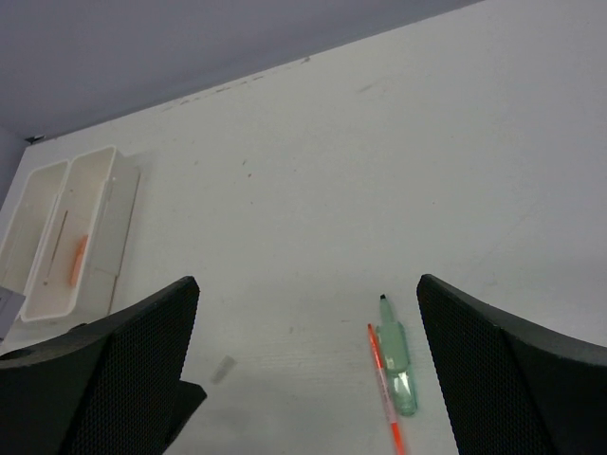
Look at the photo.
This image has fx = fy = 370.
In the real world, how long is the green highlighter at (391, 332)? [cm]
11.4 centimeters
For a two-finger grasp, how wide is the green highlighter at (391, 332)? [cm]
2.3 centimeters
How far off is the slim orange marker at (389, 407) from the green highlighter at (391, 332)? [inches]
2.7 inches
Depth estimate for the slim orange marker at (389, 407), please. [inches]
13.5 inches
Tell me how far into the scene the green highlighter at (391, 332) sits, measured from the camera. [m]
0.362 meters
